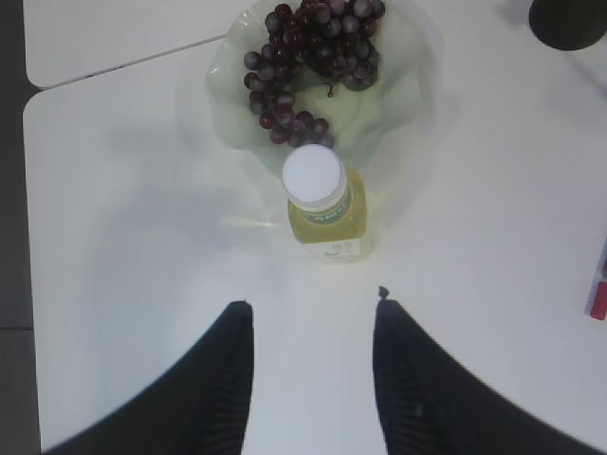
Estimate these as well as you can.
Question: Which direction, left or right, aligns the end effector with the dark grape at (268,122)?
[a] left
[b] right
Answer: a

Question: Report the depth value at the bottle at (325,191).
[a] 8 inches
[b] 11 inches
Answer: b

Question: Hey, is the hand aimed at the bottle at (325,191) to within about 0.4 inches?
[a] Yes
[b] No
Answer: b

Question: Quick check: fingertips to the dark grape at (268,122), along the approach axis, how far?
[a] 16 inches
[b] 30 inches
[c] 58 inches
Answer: a

